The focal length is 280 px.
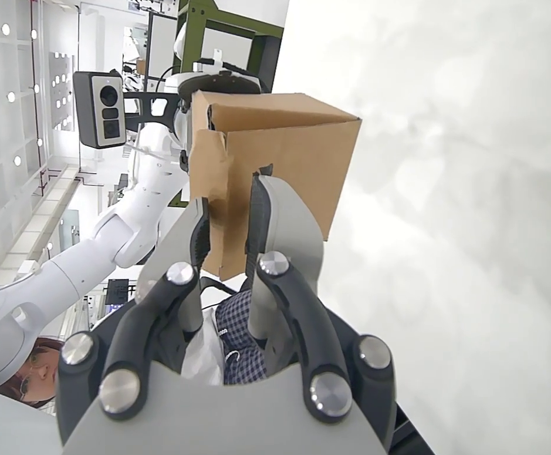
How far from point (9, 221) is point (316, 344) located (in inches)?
259.44

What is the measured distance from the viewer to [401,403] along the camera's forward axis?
1.174 ft

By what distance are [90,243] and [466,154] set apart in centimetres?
55.6

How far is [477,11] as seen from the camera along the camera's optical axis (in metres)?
0.243

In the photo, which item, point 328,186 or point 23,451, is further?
point 23,451

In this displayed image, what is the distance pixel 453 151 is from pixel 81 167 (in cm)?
651.0

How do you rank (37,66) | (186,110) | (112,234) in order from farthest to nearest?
(37,66) > (112,234) > (186,110)

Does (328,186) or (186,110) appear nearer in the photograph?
(328,186)

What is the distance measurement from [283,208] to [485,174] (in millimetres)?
242

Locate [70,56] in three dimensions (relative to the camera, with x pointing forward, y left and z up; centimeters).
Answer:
(449.9, 397.2, 329.4)

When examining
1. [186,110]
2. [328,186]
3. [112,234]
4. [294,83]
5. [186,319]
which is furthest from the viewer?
[294,83]

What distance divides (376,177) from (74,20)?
263.17 inches

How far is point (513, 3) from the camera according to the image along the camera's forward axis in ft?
0.717

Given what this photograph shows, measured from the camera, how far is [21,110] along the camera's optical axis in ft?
14.399

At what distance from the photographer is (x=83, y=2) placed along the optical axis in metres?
4.095

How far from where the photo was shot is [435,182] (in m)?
0.302

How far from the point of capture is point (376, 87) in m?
0.356

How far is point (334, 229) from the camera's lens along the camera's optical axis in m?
0.457

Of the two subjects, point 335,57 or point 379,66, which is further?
point 335,57

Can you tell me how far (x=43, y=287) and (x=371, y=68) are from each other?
1.927 feet

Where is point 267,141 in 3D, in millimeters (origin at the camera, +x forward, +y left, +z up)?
(135, 5, 42)

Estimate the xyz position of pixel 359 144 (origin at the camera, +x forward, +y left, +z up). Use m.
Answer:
(0.390, -0.114, 0.114)

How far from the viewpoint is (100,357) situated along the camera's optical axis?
67mm
